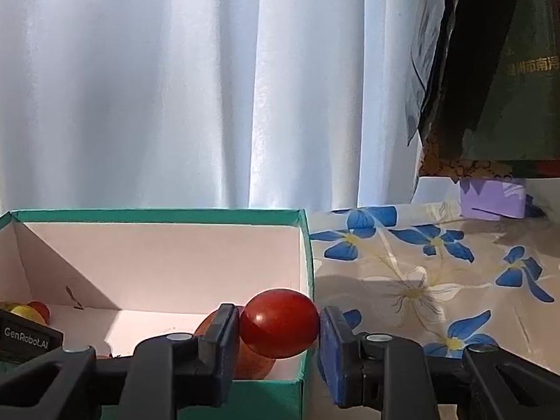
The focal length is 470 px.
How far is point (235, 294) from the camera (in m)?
0.417
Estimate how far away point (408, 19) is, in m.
0.554
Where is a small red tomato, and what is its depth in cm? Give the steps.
Position in the image: (280, 321)
Edges: (279, 288), (279, 358)
Span in pixels = 358 - 288 = 70 px
Actual span ~ 2.0 cm
Depth = focal length * actual span / span in pixels = 470 * 2.0 / 70 = 13.4 cm
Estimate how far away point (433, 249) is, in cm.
53.7
